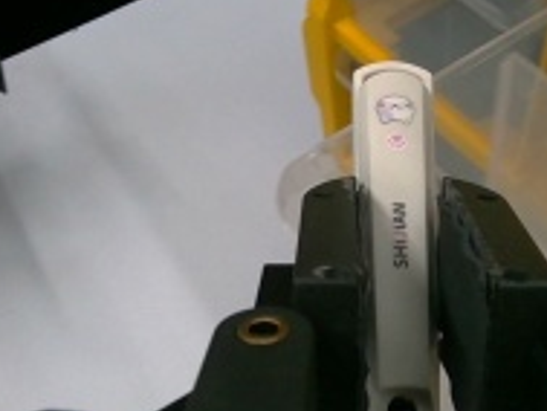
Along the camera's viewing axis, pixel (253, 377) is 6.1 cm out.
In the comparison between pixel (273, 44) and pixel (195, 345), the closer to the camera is pixel (195, 345).
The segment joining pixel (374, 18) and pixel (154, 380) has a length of 21.5 cm.
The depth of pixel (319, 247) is 7.8 cm.
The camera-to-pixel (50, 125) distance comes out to 46.2 cm.
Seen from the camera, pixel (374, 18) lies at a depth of 28.1 cm.
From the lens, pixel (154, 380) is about 34.0 cm away.
